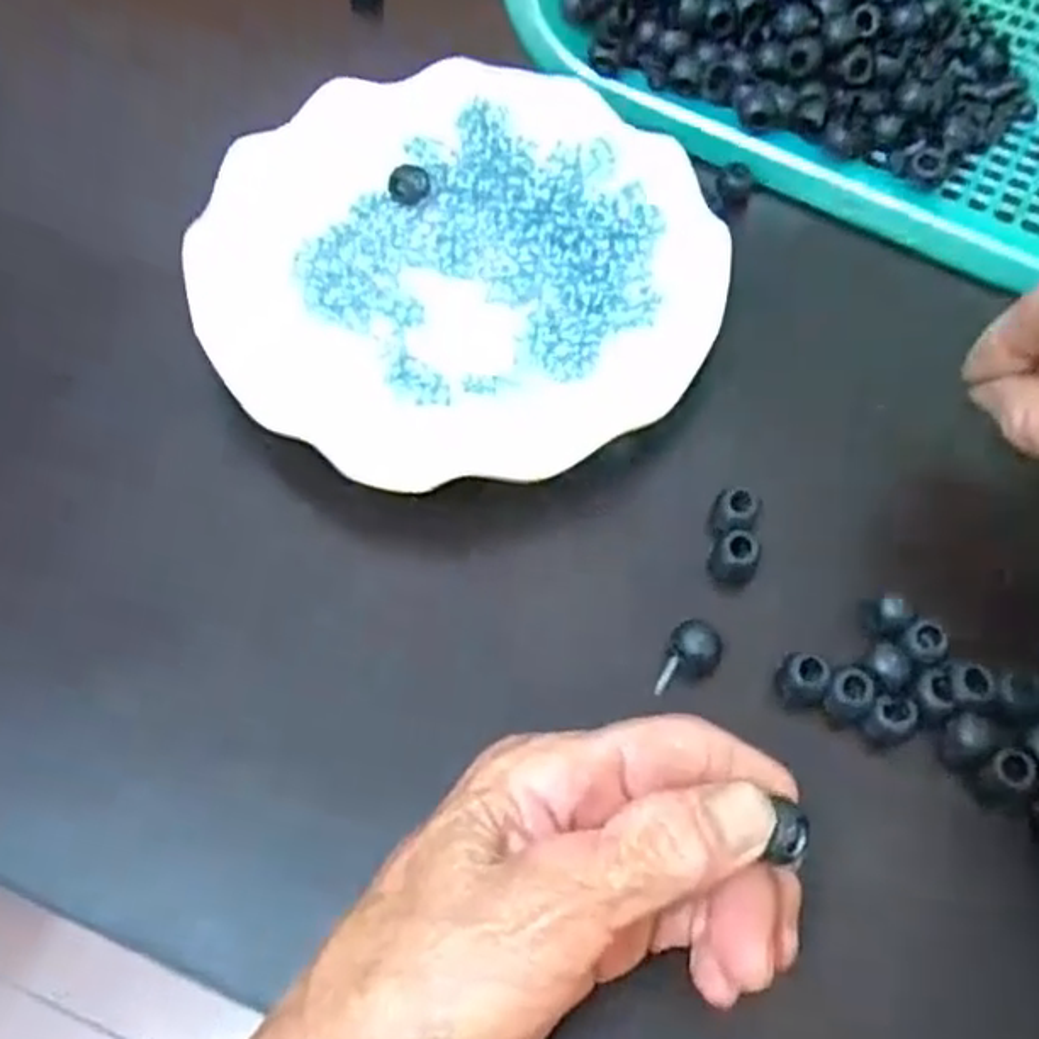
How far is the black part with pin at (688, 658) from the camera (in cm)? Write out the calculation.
Edge pixels: (685, 620), (659, 696)
Actual size ≈ 2.5 cm
Size in pixels = sqrt((685 - 659)^2 + (696 - 620)^2) = 80 px
Focal length ≈ 1020 px
Distance from the camera = focal length * actual size / size in pixels = 1020 * 2.5 / 80 = 31.9 cm
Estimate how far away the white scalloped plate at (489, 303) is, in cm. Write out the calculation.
Edge pixels: (182, 275), (731, 275)
Actual size ≈ 19.8 cm
Size in pixels = 731 - 182 = 549 px
Distance from the camera = focal length * actual size / size in pixels = 1020 * 19.8 / 549 = 36.8 cm
